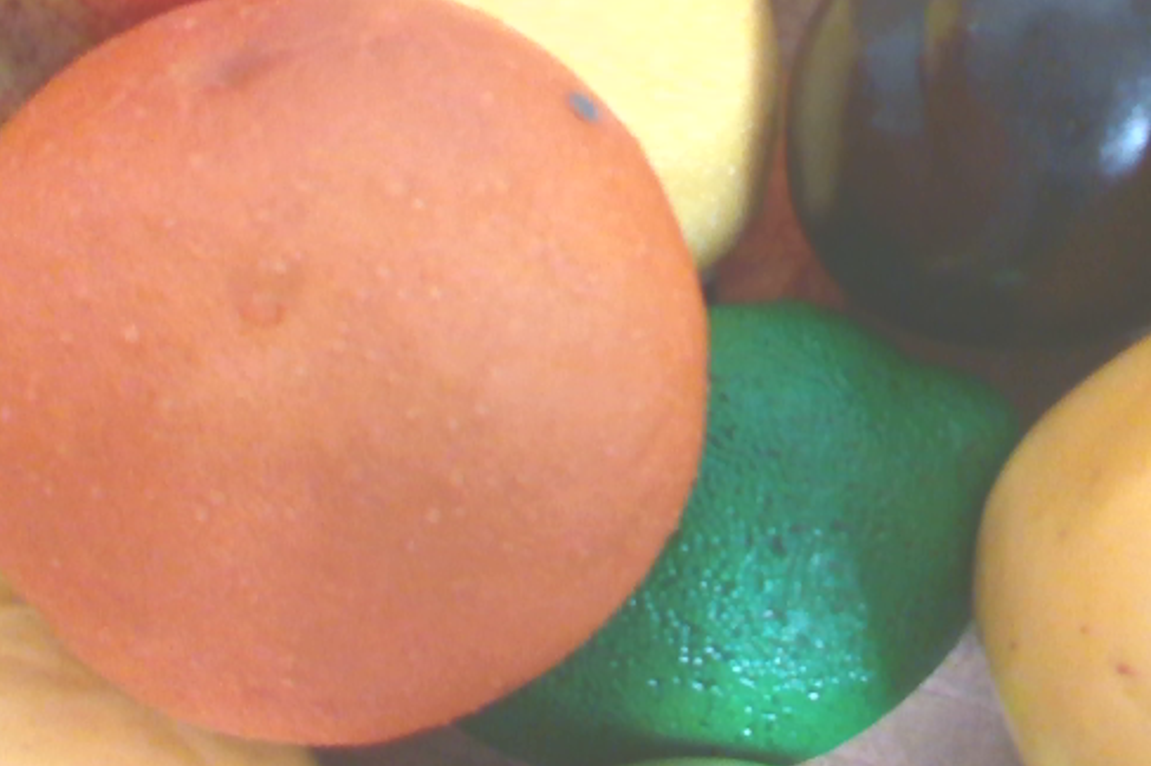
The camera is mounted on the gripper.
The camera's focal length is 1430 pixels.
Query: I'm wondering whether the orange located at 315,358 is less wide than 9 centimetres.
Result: Yep.
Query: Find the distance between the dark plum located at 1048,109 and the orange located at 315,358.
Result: About 8.9 centimetres.
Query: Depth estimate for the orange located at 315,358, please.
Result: About 11.5 centimetres.
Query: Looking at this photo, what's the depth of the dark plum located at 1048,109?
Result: About 15.8 centimetres.
